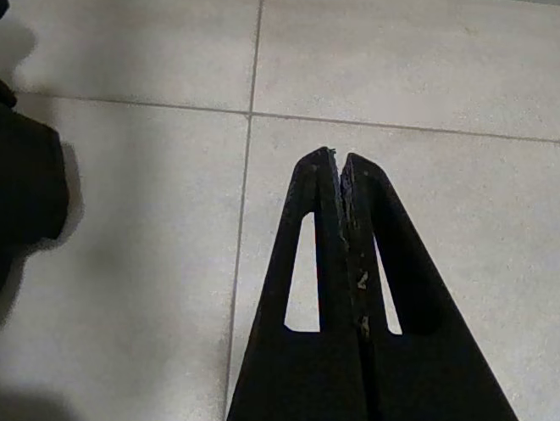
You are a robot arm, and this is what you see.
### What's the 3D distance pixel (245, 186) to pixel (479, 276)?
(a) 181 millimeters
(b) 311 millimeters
(b)

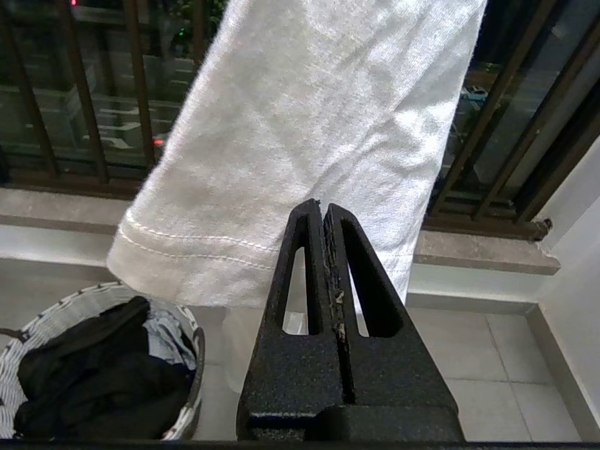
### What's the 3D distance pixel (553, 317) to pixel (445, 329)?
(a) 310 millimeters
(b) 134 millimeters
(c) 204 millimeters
(a)

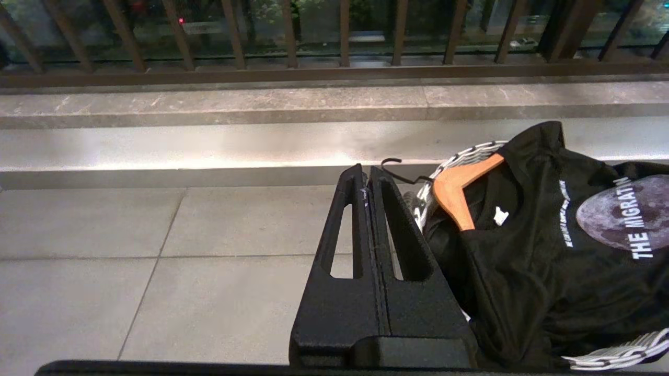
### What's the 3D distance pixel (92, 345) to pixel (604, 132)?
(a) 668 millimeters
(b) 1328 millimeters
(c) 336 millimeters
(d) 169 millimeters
(b)

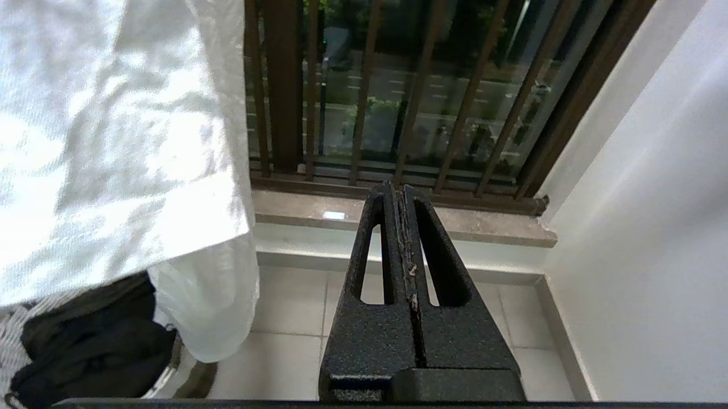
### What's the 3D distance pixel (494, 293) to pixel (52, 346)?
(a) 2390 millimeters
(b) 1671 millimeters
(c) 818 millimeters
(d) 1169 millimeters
(d)

